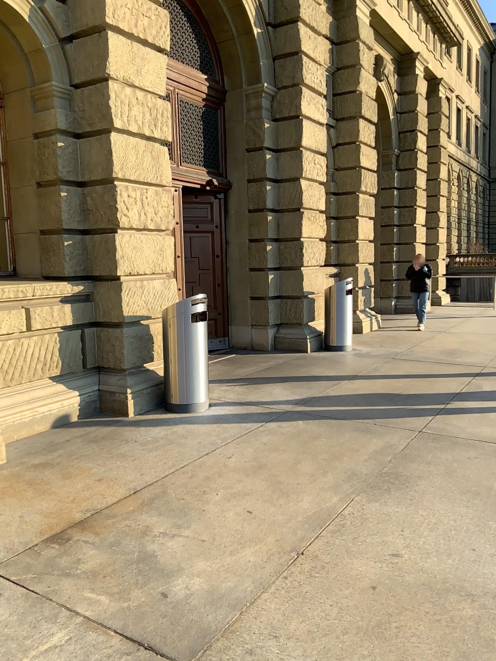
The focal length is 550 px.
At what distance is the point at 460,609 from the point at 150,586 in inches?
59.4

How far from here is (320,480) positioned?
407 cm

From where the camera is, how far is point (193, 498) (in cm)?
381

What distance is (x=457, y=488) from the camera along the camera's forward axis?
3852 mm

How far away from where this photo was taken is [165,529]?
11.0 ft

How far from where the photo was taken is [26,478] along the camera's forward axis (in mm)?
4168

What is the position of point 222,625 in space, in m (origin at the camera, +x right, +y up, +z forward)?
(-0.11, -1.37, 2.50)

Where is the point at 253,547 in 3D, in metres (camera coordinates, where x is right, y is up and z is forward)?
(0.04, -1.28, 3.14)

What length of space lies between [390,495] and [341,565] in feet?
3.17

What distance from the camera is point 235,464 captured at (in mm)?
4414

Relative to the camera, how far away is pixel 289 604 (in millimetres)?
2635

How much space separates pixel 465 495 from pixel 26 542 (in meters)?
2.82

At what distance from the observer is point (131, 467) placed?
4.41 metres

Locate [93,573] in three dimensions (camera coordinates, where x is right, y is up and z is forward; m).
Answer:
(-0.82, -1.33, 2.91)

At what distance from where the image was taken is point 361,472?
419 cm
